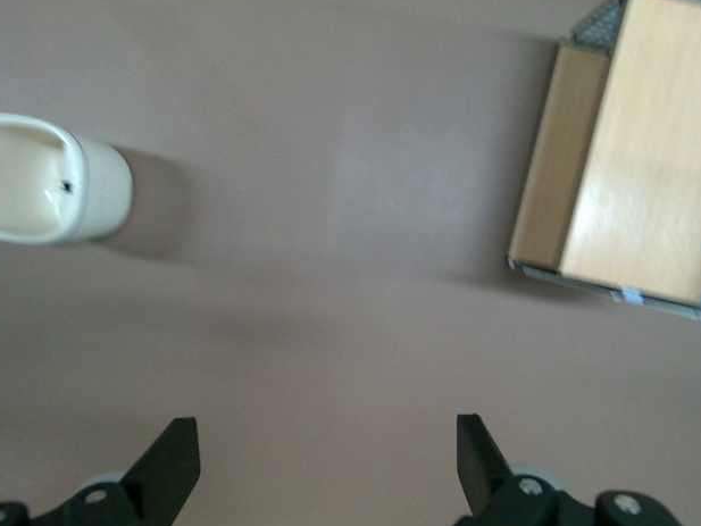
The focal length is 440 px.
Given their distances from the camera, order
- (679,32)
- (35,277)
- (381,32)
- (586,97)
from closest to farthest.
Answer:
(679,32)
(586,97)
(381,32)
(35,277)

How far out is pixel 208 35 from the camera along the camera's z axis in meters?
0.556

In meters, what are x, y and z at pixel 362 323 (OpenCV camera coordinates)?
(0.017, 0.083, 0.606)

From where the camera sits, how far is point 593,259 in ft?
1.367

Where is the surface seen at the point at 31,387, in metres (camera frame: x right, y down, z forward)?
(-0.445, 0.174, 0.614)

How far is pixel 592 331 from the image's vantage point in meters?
0.606

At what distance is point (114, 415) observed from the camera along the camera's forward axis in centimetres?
61.9

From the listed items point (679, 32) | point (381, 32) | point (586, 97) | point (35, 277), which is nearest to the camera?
point (679, 32)

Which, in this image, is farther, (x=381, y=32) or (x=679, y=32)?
(x=381, y=32)

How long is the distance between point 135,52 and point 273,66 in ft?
0.577

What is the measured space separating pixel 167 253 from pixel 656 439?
74.4 cm

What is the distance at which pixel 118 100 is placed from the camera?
1.861ft

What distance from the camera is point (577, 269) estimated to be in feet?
1.368

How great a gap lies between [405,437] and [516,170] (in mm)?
402

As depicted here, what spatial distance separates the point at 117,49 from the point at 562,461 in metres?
0.830

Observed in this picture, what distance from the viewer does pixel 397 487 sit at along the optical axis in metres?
0.631

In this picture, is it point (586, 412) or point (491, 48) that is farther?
point (586, 412)

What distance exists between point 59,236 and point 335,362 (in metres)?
0.365

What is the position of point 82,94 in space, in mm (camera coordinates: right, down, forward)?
(-346, -217, 566)

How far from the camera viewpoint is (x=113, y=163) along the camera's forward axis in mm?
530

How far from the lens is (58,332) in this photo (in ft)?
1.986

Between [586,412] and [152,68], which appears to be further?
[586,412]

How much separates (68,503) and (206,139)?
54.2 centimetres
